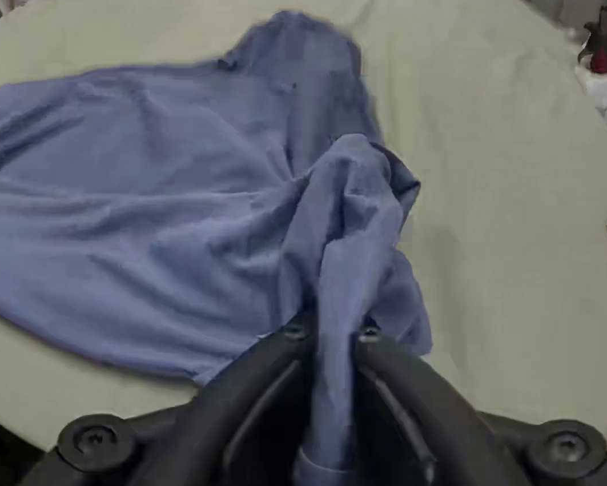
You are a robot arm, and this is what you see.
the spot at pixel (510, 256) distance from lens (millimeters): 210
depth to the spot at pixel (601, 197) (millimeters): 234
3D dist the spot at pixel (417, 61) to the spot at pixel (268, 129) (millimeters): 247
